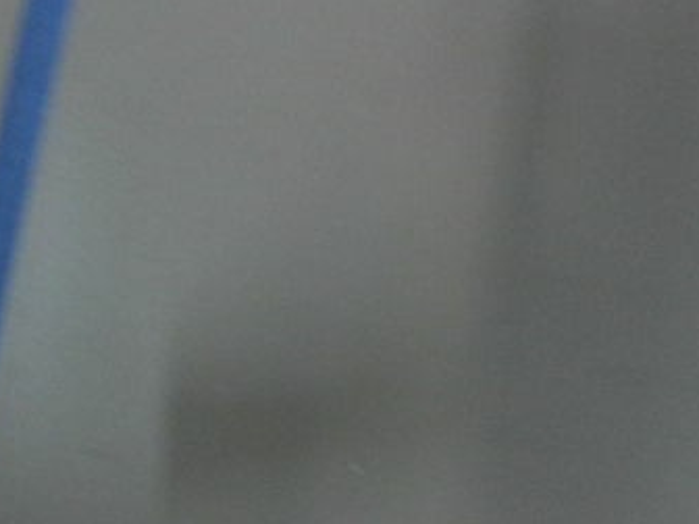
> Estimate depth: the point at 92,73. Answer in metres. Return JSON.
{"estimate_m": 0.213}
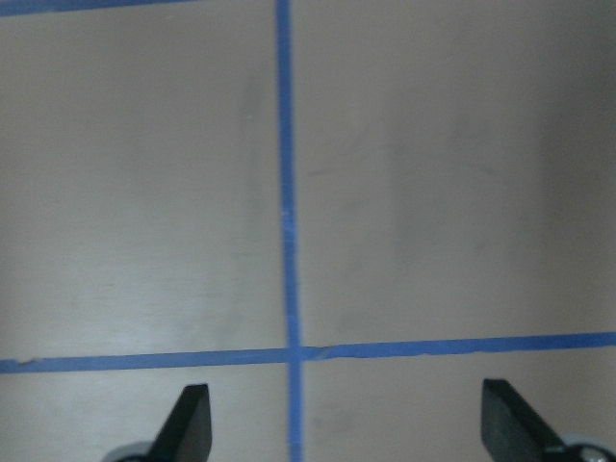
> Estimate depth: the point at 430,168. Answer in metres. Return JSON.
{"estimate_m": 0.291}
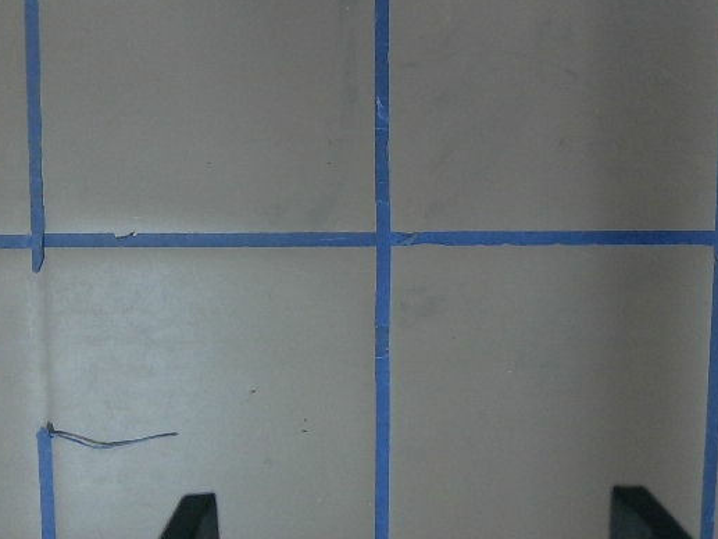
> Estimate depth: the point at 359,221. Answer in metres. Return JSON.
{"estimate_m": 0.457}
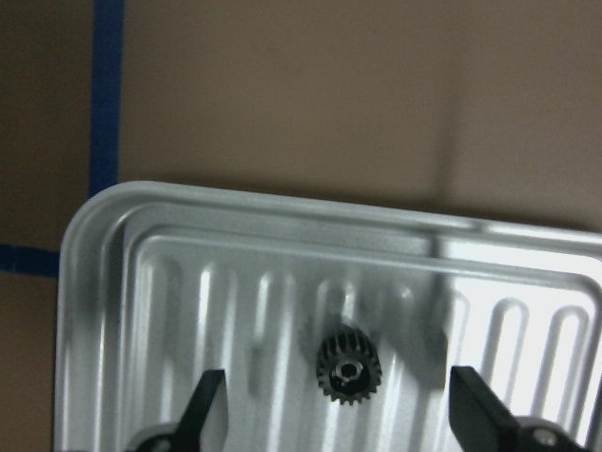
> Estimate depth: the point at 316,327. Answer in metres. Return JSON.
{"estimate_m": 0.155}
